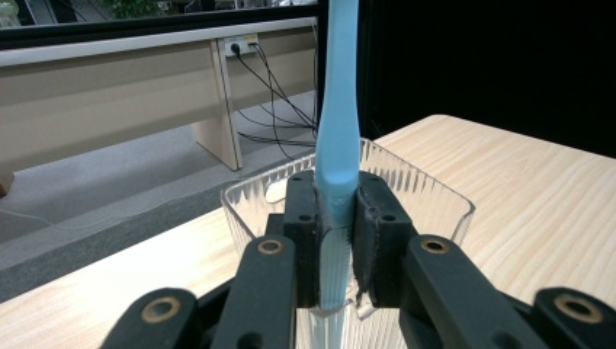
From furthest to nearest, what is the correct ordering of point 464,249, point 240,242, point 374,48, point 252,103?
point 252,103 → point 374,48 → point 464,249 → point 240,242

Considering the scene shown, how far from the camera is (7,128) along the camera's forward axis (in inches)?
42.68

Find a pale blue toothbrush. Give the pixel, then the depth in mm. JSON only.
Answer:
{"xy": [337, 131], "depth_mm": 86}

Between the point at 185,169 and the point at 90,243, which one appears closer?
the point at 90,243

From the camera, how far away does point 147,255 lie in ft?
0.975

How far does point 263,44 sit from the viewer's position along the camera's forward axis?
60.40 inches

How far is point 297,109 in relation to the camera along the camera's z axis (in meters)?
1.685

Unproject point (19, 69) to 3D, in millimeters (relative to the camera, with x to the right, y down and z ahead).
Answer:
(-952, -349, 1035)

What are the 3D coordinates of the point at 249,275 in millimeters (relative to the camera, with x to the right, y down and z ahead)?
(-12, 20, 62)

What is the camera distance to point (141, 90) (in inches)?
50.38

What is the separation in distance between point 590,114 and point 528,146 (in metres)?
0.562

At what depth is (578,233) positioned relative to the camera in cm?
29.5

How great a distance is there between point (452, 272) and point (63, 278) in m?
0.334

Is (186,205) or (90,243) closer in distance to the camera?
(90,243)

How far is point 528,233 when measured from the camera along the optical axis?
0.298m

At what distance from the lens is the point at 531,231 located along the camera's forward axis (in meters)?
0.301

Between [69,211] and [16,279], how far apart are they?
407mm

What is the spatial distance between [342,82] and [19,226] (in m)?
1.908
